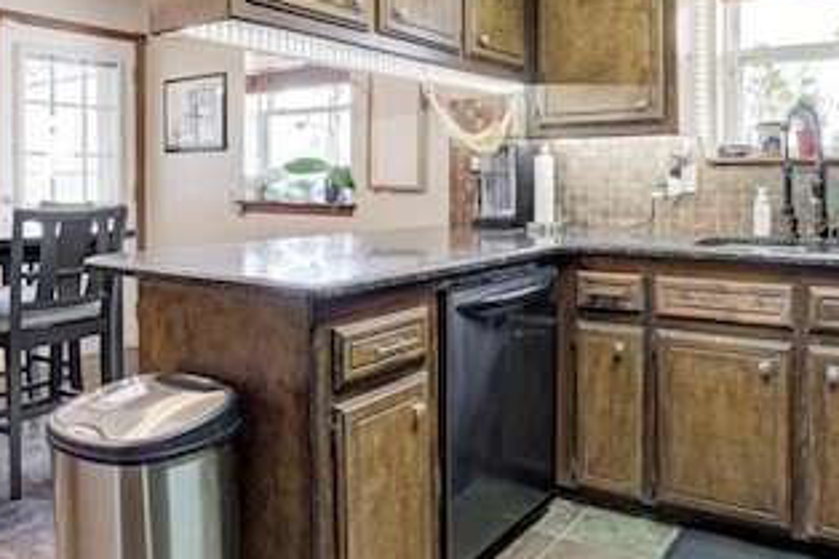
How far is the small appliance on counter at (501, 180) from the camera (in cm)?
307.0
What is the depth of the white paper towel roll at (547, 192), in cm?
296.9
